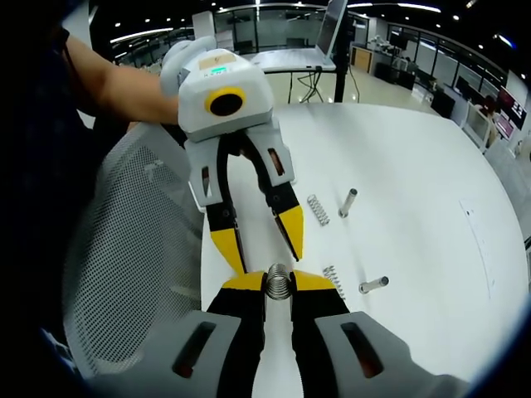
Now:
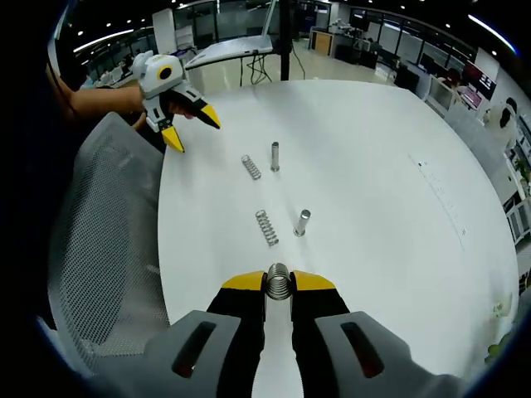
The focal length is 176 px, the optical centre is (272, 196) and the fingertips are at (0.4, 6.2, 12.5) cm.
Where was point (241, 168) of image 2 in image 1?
[306, 209]
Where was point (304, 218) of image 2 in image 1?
[382, 285]
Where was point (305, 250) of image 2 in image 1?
[366, 306]
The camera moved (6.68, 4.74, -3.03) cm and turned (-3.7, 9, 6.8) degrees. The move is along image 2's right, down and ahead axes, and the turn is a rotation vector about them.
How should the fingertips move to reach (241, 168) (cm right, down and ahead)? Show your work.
Same point in image 1: (306, 209)
Lens distortion: small
With the camera's turn undone = (306, 209) rotated by (3.7, -9, -6.8) degrees = (279, 195)
Disparity in x = 279 − 241 = 38 px
Pixels from centre = 279 − 272 = 7 px
Depth = (focal length × move right − pixels from centre × move ahead) / disparity = (176 × 6.68 − 7 × (-3.03)) / 38 = (1175.68 − (-21.21)) / 38 = 1196.89 / 38 = 31.5 cm
Right of the camera = (x − centre x) × depth / focal length = (241 − 272) × 31.5 / 176 = -5.5 cm
Down from the camera = (y − centre y) × depth / focal length = (168 − 196) × 31.5 / 176 = -5.0 cm
Offset = (right, down, depth) − fingertips = (-5.5, -5.0, 31.5) − (0.4, 6.2, 12.5) = (-5.9, -11.2, 19.0) cm
If I closed now, would that point be between the fingertips? no
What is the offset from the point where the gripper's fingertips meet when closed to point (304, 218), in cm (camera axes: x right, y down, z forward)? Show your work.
Same point in image 1: (382, 285)
Lens distortion: too large to triangulate
Estimated depth ≈ 19.8 cm
Right of the camera ≈ 3.8 cm
Down from the camera ≈ 2.5 cm
Offset = (right, down, depth) − fingertips = (3.8, 2.5, 19.8) − (0.4, 6.2, 12.5) = (3.4, -3.7, 7.3) cm
If I closed now, would that point be between the fingertips? no
